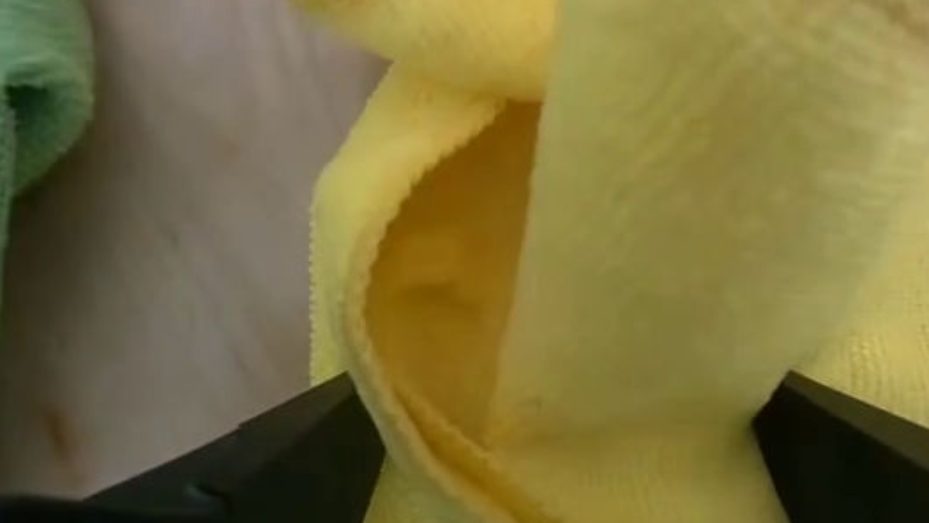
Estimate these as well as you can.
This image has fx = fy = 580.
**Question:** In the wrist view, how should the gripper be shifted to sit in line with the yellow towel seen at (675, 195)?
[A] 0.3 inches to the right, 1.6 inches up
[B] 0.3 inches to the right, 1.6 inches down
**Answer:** [A] 0.3 inches to the right, 1.6 inches up

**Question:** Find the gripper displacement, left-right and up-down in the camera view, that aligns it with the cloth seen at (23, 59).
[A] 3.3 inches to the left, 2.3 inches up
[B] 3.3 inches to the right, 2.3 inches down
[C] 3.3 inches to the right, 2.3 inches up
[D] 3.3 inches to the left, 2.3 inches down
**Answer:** [A] 3.3 inches to the left, 2.3 inches up

